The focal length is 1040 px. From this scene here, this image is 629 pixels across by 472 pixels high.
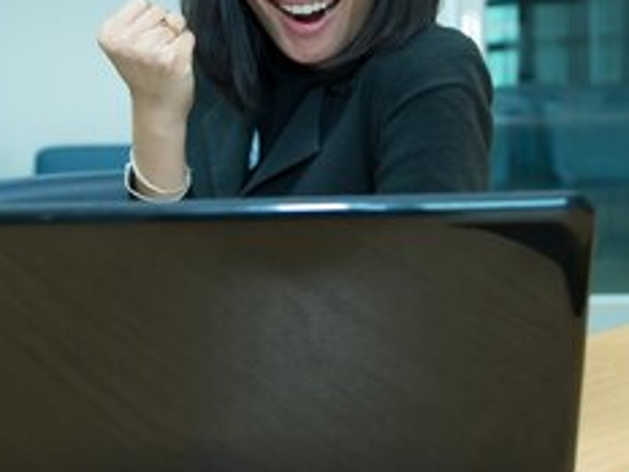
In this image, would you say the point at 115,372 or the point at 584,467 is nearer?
the point at 115,372

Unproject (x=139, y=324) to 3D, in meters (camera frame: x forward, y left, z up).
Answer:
(0.48, 0.08, -0.04)

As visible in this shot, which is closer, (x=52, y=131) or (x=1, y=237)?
(x=1, y=237)

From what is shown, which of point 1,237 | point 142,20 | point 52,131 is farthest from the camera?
point 52,131

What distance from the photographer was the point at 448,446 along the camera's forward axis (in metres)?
0.51

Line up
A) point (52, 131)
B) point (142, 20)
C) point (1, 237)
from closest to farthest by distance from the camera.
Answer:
point (1, 237) → point (142, 20) → point (52, 131)

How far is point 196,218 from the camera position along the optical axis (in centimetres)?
45

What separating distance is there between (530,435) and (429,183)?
42 centimetres

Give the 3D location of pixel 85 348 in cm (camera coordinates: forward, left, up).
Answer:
(48, 11, -5)

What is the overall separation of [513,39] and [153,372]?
4019 mm

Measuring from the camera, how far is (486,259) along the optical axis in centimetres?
46

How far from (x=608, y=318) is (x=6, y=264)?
4117mm

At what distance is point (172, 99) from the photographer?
0.92 meters

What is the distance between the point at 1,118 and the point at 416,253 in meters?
4.16

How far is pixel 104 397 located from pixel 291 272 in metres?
0.11

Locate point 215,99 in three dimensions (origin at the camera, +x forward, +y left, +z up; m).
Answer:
(1.14, 0.11, 0.15)

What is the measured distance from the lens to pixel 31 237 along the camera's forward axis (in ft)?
1.49

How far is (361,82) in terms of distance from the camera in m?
1.00

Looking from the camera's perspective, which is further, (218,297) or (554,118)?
(554,118)

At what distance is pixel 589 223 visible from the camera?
0.46 metres

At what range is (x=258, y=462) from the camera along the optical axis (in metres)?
0.51

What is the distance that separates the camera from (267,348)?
0.48m

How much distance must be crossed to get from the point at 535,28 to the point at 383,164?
11.7 feet
